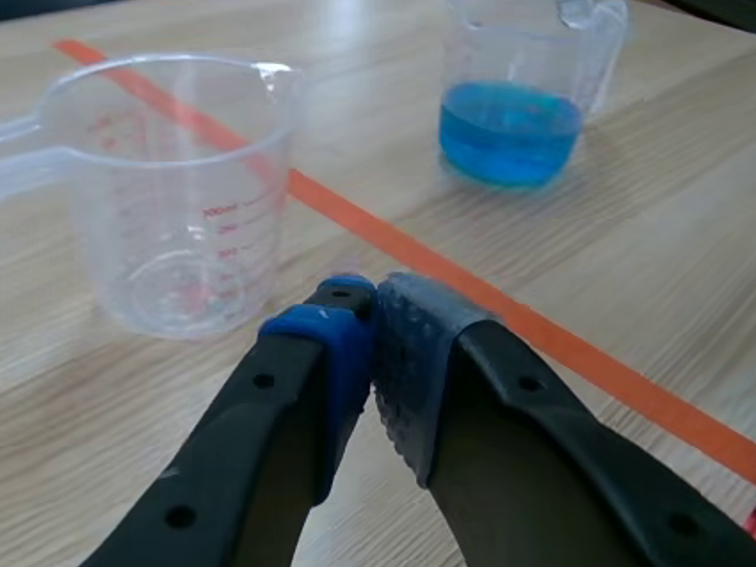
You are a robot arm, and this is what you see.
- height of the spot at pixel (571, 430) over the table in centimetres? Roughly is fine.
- It's 13 centimetres up.
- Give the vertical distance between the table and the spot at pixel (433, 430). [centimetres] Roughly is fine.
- It's 11 centimetres up.
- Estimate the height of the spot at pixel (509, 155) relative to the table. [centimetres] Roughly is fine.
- It's 2 centimetres up.
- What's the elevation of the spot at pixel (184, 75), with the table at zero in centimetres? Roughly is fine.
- It's 8 centimetres up.
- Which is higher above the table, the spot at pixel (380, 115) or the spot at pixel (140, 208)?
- The spot at pixel (140, 208) is higher.
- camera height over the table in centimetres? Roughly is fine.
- It's 19 centimetres up.
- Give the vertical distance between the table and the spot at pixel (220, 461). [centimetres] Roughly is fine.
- Its height is 13 centimetres.
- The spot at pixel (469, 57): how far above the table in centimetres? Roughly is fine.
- Its height is 7 centimetres.
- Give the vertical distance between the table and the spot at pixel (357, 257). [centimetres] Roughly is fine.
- It's 0 centimetres up.
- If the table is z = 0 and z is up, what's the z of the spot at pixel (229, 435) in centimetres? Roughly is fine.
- Its height is 13 centimetres.
